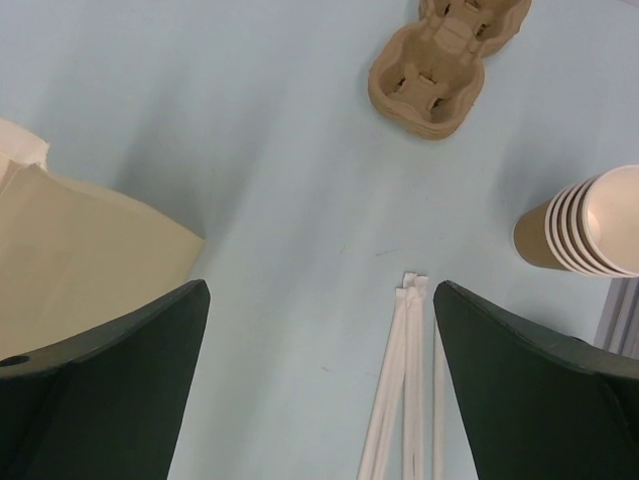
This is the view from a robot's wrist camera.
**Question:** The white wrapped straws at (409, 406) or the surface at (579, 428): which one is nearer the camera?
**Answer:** The surface at (579, 428).

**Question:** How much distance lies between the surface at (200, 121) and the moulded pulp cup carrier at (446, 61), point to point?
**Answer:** 27.6 cm.

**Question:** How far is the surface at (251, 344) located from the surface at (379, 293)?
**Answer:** 14.7 cm.

